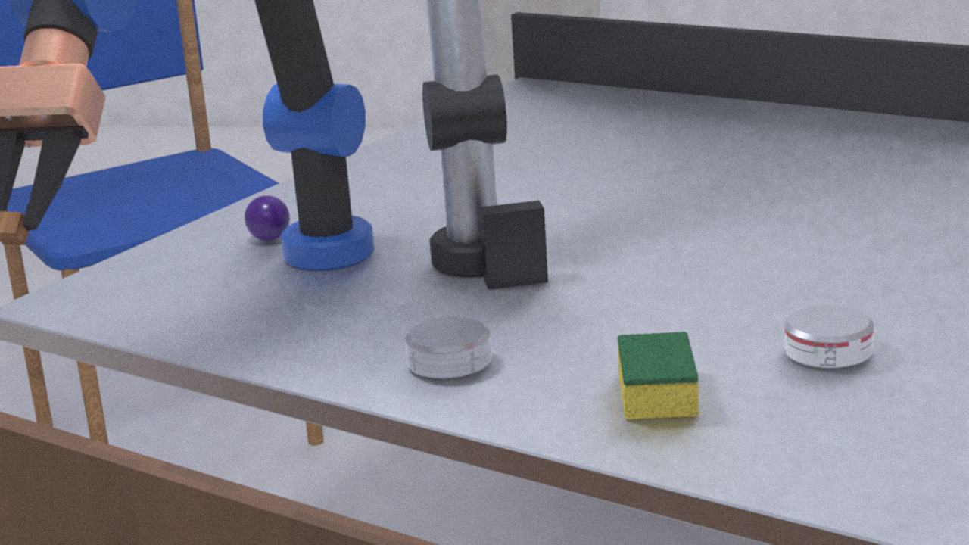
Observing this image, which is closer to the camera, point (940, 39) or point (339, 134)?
point (339, 134)

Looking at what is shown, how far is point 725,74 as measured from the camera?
241.5 cm

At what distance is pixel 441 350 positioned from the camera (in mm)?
1515

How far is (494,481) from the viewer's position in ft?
8.575

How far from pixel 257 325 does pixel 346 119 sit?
271 mm

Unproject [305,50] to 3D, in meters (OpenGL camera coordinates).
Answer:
(-0.199, 0.247, -1.739)

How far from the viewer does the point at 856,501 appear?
4.142ft

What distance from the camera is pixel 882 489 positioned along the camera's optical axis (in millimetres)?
1278

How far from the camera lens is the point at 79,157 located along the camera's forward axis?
461.8cm

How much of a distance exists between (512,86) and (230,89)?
2.364 m

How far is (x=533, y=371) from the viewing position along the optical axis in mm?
1535

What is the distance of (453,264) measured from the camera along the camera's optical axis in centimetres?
178.0

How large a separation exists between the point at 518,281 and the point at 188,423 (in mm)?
1320

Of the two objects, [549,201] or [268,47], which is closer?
[268,47]

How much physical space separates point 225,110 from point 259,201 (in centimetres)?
296.8

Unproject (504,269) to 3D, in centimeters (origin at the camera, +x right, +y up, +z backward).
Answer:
(2.2, 0.4, -173.8)

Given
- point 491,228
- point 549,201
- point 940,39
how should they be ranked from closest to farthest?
point 491,228
point 549,201
point 940,39
